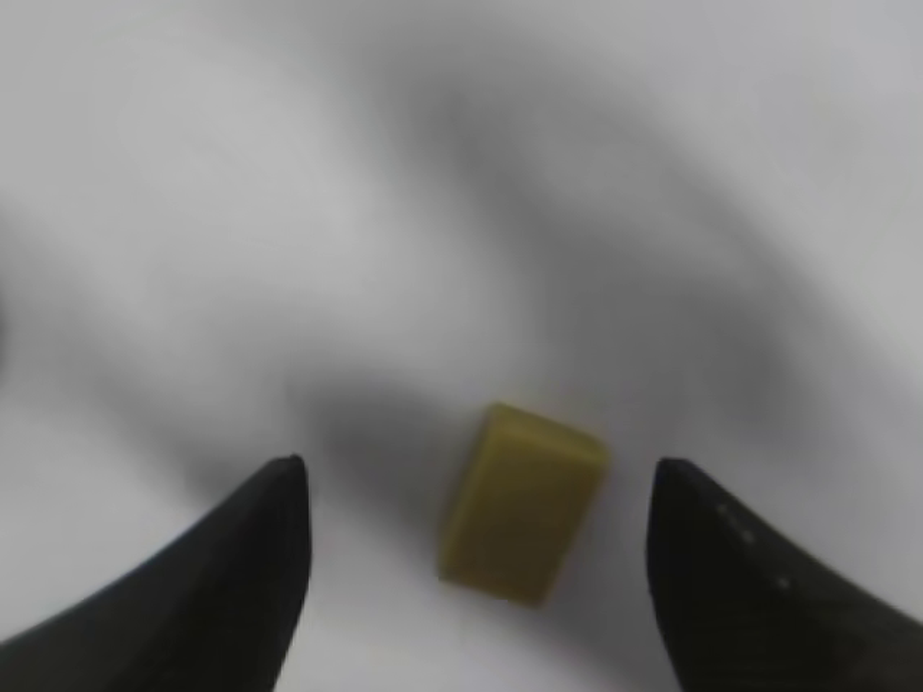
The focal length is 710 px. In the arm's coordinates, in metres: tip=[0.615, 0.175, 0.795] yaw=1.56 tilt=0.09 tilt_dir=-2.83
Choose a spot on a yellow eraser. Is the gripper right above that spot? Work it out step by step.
Yellow eraser: pixel (519, 499)
Where the gripper would land: (475, 488)
Offset right in the image: about 0.008 m
Offset up in the image: about -0.002 m
Image right, in the arm's axes = (cos(yaw), sin(yaw)) = (cos(1.56), sin(1.56)) = (0.011, 1.000)
Image up, in the arm's axes = (-sin(yaw), cos(yaw)) = (-1.000, 0.011)
Move = offset right * image right + offset up * image up = 0.008 * (0.011, 1.000) + (-0.002) * (-1.000, 0.011) = (0.002, 0.008) m
New position = tip + move = (0.615, 0.175) + (0.002, 0.008) = (0.617, 0.183) m
Distance to move = sqrt(0.002^2 + 0.008^2) = 0.008 m
Lined up (within 0.02 m)? 0.008 < 0.02, so yes
